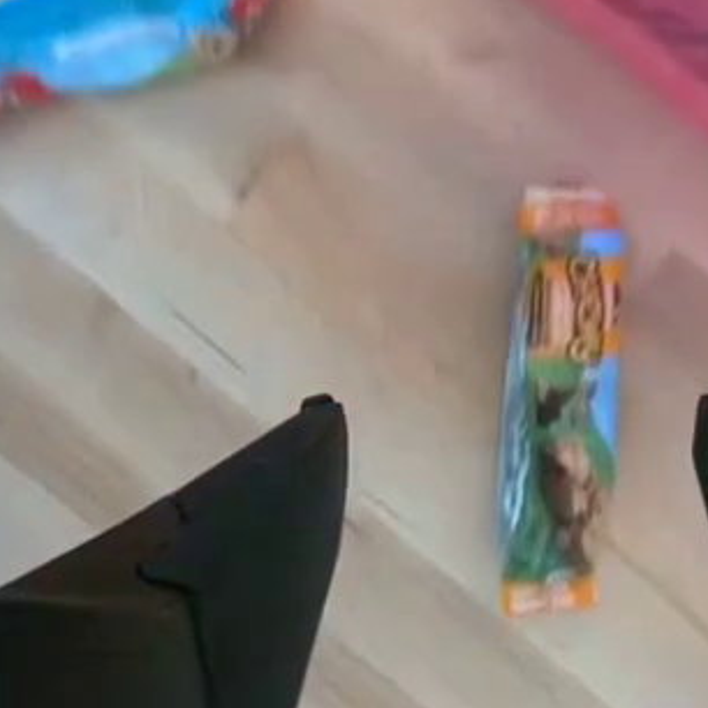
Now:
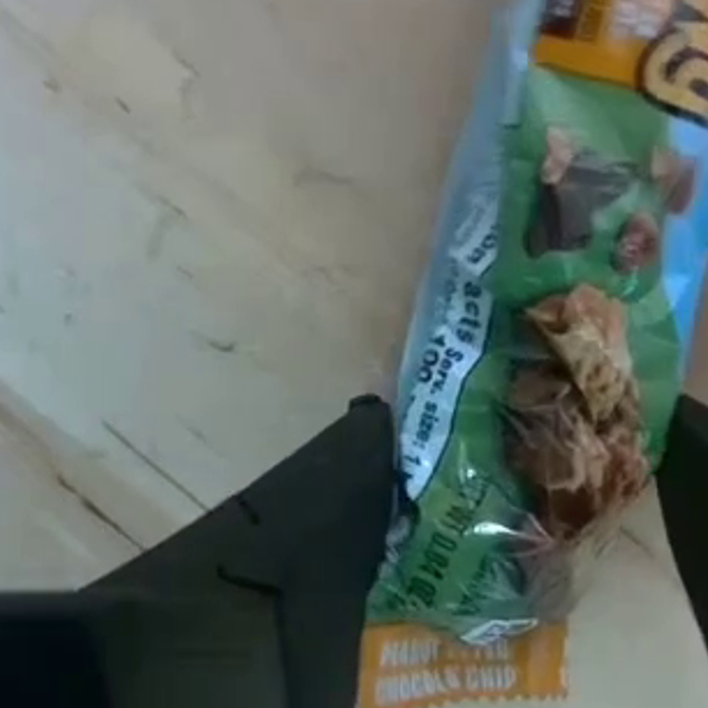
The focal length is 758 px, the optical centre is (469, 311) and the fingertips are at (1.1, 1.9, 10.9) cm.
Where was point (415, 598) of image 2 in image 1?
[521, 567]
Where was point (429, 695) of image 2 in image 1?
[536, 608]
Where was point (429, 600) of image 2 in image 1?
[526, 567]
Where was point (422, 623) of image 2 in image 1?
[526, 580]
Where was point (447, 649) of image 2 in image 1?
[541, 590]
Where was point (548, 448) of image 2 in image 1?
[563, 499]
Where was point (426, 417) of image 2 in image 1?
[513, 495]
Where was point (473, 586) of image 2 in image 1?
[543, 558]
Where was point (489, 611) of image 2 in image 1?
[551, 569]
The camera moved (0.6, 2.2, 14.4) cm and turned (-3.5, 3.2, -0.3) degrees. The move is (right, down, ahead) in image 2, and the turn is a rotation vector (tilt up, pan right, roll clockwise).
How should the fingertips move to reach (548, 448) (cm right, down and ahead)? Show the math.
In image 1: (563, 499)
Lens distortion: too large to triangulate
Estimated depth ≈ 8.8 cm
Right of the camera = (x - centre x) · depth / focal length = (548 - 469) · 8.8 / 758 = 0.9 cm
Down from the camera = (y - centre y) · depth / focal length = (448 - 311) · 8.8 / 758 = 1.6 cm
Offset = (right, down, depth) - fingertips = (0.9, 1.6, 8.8) - (1.1, 1.9, 10.9) = (-0.2, -0.3, -2.1) cm
If I closed now, would that point be between the fingertips? yes
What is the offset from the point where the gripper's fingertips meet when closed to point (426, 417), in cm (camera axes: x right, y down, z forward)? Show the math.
In image 1: (513, 495)
Lens distortion: too large to triangulate
Estimated depth ≈ 9.3 cm
Right of the camera = (x - centre x) · depth / focal length = (426 - 469) · 9.3 / 758 = -0.5 cm
Down from the camera = (y - centre y) · depth / focal length = (417 - 311) · 9.3 / 758 = 1.3 cm
Offset = (right, down, depth) - fingertips = (-0.5, 1.3, 9.3) - (1.1, 1.9, 10.9) = (-1.6, -0.6, -1.6) cm
If I closed now, would that point be between the fingertips? maybe
